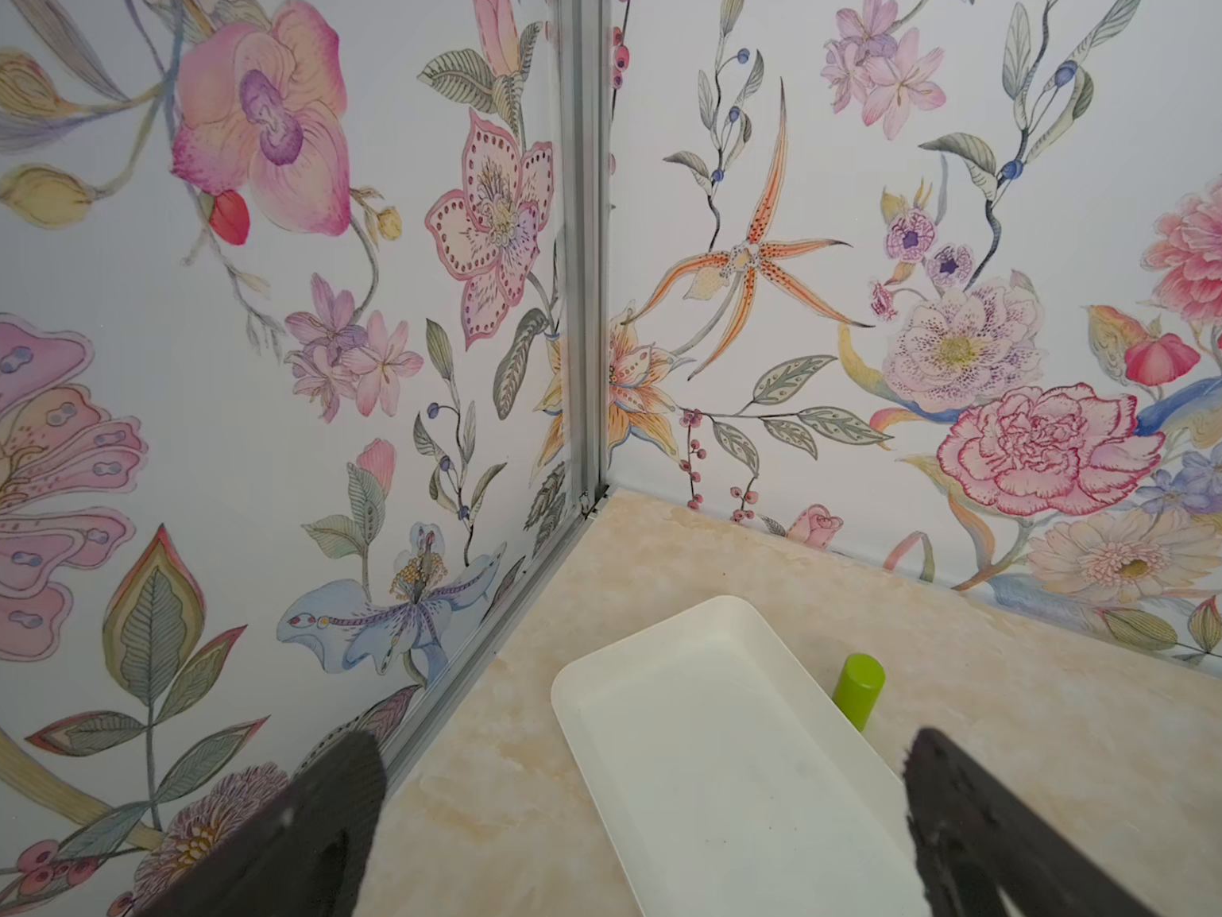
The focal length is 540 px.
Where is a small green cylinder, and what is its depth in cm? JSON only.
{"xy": [863, 674], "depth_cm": 40.2}
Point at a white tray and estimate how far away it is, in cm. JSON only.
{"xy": [752, 806], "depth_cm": 37.7}
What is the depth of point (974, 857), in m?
0.077
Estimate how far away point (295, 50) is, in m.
0.257
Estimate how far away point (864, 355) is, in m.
0.501
